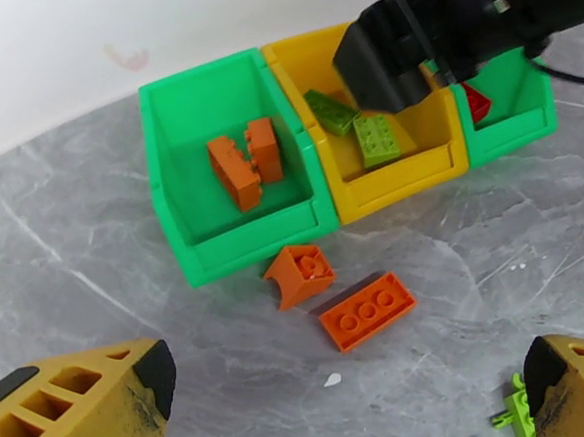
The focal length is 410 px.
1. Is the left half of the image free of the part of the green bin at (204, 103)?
no
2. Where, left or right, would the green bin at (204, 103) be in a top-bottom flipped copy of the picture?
left
